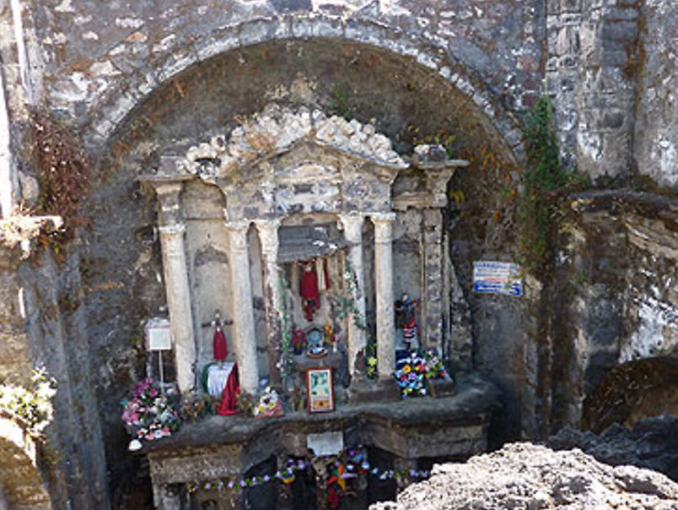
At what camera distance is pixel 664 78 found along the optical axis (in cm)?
645

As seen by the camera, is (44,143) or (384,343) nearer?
(44,143)

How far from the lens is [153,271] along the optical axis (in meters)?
8.71

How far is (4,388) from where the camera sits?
6.65m

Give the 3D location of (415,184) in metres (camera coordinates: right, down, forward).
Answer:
(0.94, -0.87, 8.66)

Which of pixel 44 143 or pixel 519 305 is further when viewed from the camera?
pixel 519 305

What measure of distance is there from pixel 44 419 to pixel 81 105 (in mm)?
3270

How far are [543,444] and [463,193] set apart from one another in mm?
5005

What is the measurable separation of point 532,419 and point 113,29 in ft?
21.4

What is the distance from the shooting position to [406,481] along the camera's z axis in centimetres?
839

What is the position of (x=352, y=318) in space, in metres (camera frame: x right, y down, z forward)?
(0.16, 0.79, 8.66)

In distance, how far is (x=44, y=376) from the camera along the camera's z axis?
7.05 m

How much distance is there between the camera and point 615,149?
7.13 metres

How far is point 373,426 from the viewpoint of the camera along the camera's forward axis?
8.49 m

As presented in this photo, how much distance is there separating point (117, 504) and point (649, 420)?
254 inches

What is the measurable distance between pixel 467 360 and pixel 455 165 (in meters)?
2.76

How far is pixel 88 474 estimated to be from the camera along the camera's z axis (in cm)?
781

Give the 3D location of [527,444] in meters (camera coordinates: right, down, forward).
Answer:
(0.98, 0.98, 3.61)

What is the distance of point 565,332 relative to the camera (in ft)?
25.8

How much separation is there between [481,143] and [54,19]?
4.93m
